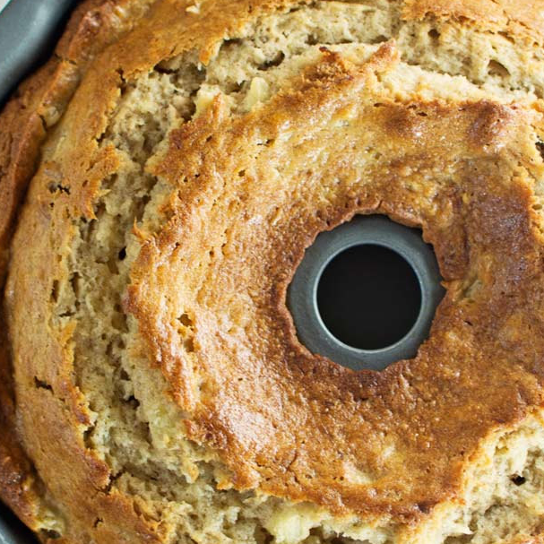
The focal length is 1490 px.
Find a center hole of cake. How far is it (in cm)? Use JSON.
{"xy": [367, 297], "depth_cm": 45.1}
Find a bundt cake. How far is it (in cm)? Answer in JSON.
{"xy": [434, 443], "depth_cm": 39.4}
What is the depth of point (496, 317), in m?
0.397
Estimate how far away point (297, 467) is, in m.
0.395
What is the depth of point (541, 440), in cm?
39.7
